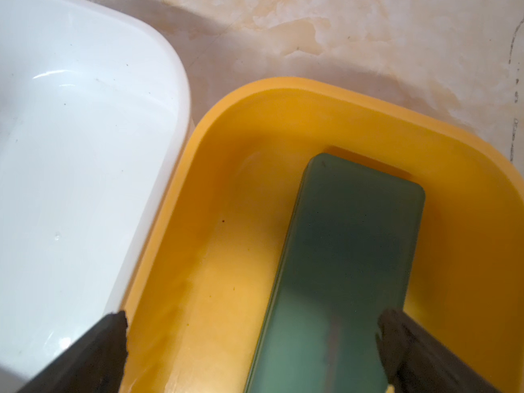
(1) Is the gripper's aim off the binned green case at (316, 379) by no more than 4 centimetres? (yes/no)
Solution: no
